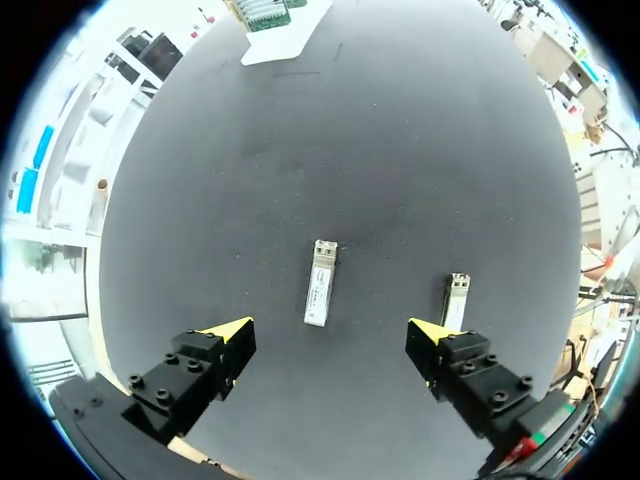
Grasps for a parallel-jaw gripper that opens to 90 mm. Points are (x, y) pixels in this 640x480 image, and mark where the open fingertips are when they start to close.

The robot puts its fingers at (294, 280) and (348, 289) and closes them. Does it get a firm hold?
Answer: Yes

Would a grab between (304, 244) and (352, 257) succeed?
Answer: Yes

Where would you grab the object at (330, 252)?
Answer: [[295, 278], [348, 288]]

